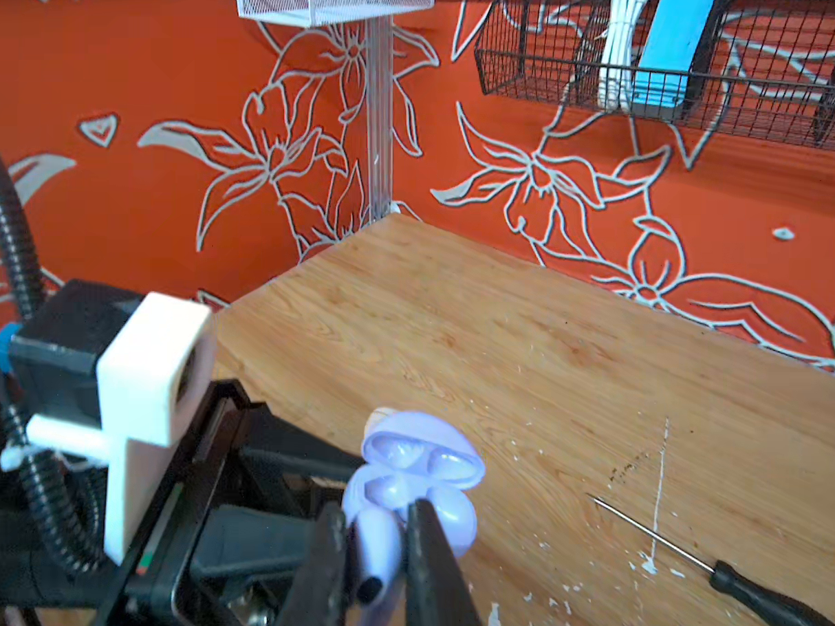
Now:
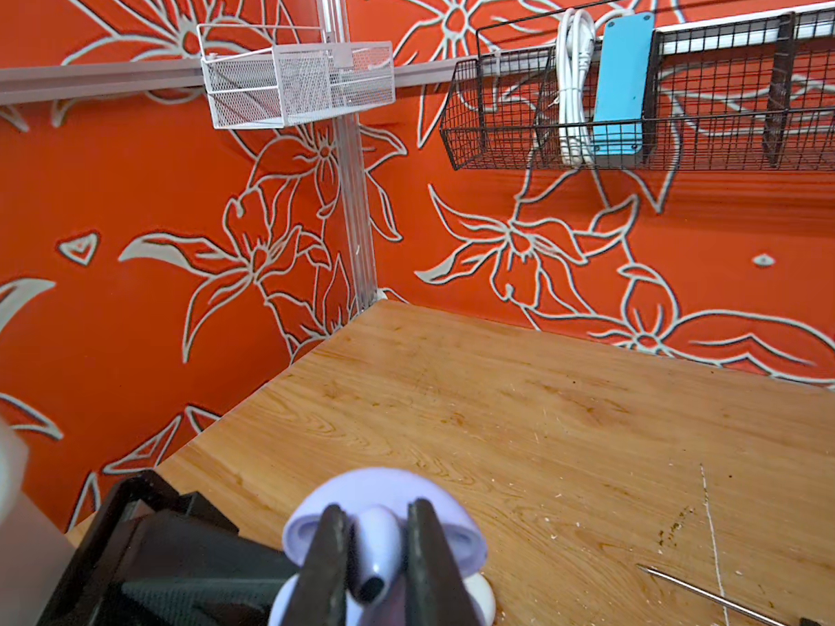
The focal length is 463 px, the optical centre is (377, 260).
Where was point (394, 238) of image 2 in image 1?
[414, 152]
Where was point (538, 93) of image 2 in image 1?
[588, 19]
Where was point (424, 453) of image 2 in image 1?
[412, 367]
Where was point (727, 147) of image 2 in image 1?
[776, 111]
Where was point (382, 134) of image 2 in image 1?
[415, 40]
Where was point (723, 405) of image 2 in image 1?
[704, 366]
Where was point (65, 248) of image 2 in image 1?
[86, 128]
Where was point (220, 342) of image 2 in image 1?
[233, 236]
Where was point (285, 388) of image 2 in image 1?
[290, 287]
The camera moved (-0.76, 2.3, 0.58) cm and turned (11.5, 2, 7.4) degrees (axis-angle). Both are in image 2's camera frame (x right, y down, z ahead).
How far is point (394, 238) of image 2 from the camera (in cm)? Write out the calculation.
Same point in image 1: (414, 152)
Lens distortion: small
Corrected for the turn = (414, 152) rotated by (-11.5, -2, -7.4) degrees = (389, 244)
Parallax in y = 244 − 238 = 6 px, too small to triangulate
Estimated depth ≈ 90.0 cm
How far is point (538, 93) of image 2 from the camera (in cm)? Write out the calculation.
Same point in image 1: (588, 19)
Lens distortion: small, but non-square pixels can throw off triangulation
Estimated depth ≈ 64.5 cm
